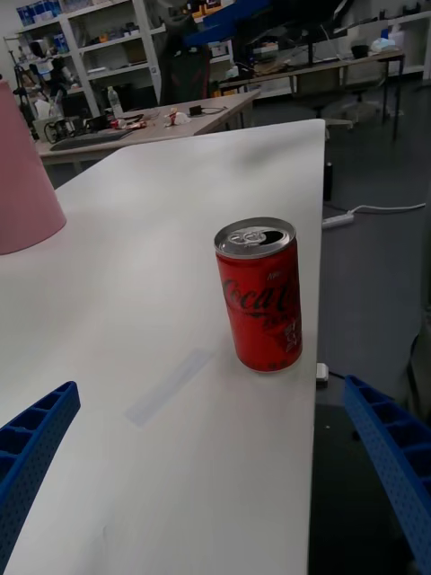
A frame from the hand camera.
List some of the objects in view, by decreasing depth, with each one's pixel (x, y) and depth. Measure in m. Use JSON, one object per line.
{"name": "metal storage shelf", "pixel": [144, 66], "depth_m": 6.188}
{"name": "metal storage shelf", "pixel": [44, 23], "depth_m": 6.069}
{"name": "metal storage shelf", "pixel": [116, 41], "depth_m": 6.030}
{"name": "metal storage shelf", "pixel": [162, 29], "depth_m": 5.898}
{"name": "metal storage shelf", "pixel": [82, 12], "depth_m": 5.882}
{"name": "metal storage shelf", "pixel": [224, 57], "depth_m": 5.854}
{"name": "black office chair", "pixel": [362, 78], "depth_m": 3.785}
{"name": "black office chair", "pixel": [315, 91], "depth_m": 3.612}
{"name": "black office chair", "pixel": [185, 72], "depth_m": 2.892}
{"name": "clear plastic bottle", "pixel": [113, 98], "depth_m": 2.357}
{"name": "white power strip", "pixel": [346, 218], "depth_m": 2.213}
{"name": "clear tape strip", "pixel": [148, 405], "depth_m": 0.260}
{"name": "red coca-cola can", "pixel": [257, 258], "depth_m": 0.207}

